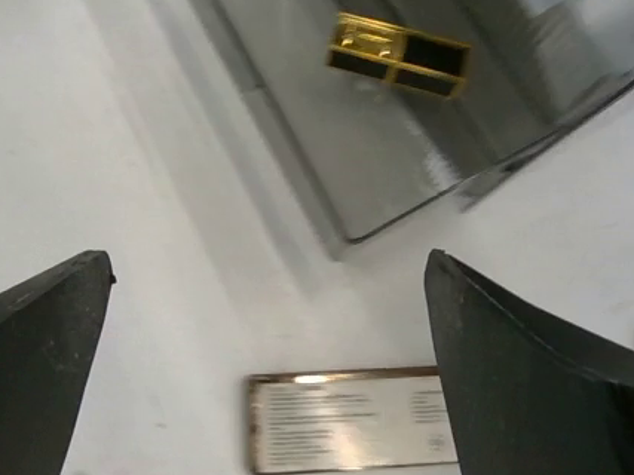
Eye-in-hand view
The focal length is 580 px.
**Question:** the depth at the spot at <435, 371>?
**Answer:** Roughly 32.9 centimeters.

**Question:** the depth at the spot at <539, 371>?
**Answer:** Roughly 8.6 centimeters.

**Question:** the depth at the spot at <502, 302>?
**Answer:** Roughly 11.1 centimeters.

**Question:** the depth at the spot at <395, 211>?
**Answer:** Roughly 36.2 centimeters.

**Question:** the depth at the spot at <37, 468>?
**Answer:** Roughly 10.9 centimeters.

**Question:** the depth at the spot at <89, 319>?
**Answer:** Roughly 13.5 centimeters.

